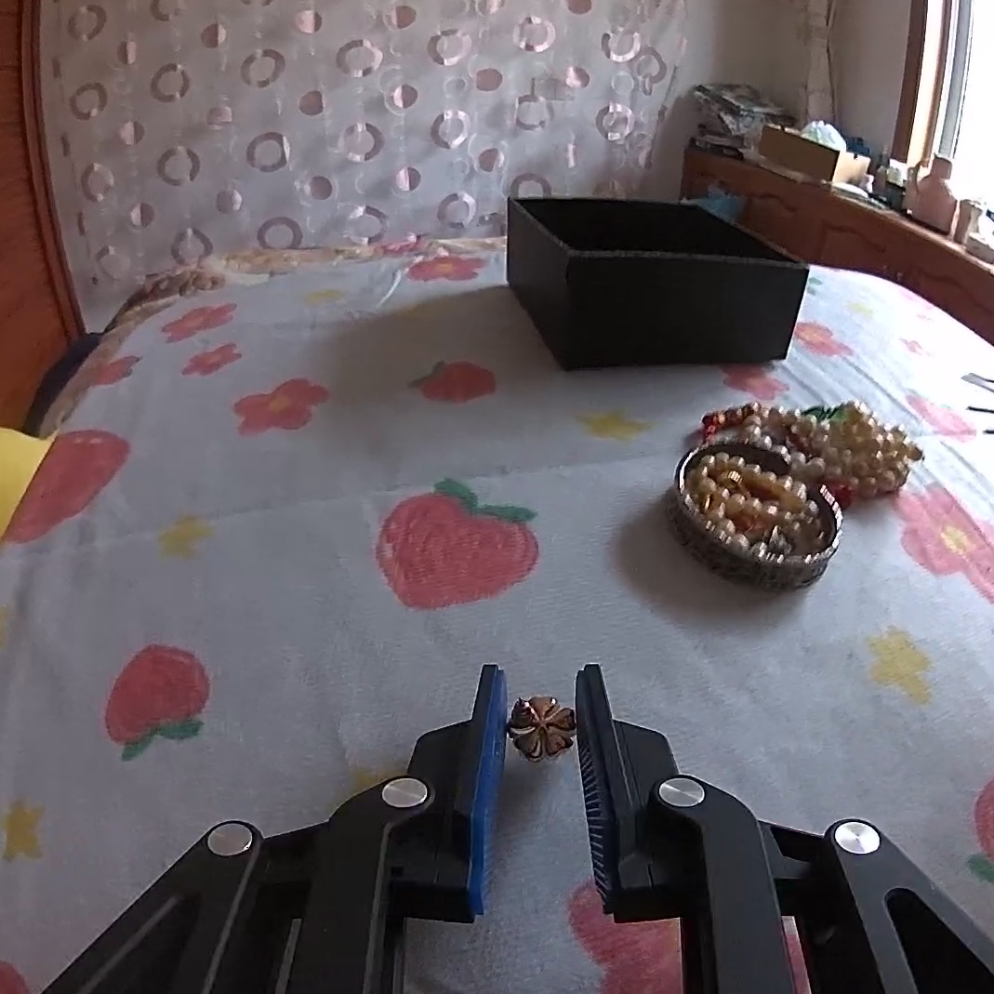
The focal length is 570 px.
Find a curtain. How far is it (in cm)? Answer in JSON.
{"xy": [356, 92], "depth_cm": 139.0}
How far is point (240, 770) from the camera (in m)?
0.114
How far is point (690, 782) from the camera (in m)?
0.078
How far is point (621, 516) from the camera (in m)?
0.184
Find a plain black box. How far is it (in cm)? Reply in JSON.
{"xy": [664, 299], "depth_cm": 23.5}
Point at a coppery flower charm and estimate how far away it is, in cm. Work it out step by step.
Location: (543, 725)
Endpoints: (542, 696), (542, 761)
Size in pixels = 761 - 696 = 65 px
Actual size: about 1.5 cm
Distance = focal length * actual size / size in pixels = 570 * 1.5 / 65 = 13.2 cm
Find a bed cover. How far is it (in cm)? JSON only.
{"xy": [320, 502], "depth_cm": 18.1}
